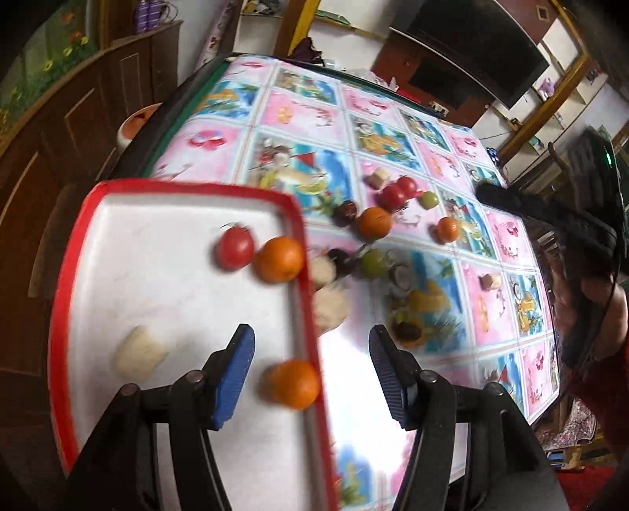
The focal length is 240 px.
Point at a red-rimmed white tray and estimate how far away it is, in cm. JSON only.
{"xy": [138, 252], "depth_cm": 16.3}
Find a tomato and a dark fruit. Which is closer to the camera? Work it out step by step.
Tomato: pixel (234, 247), depth ≈ 17.1 cm
Dark fruit: pixel (341, 260), depth ≈ 20.6 cm
Compare the depths: 17.1 < 20.6
Answer: tomato
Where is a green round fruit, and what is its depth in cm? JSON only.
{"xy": [429, 199], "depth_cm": 30.2}
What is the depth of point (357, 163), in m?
0.308
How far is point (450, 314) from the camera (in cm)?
24.7
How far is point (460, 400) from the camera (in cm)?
6.5
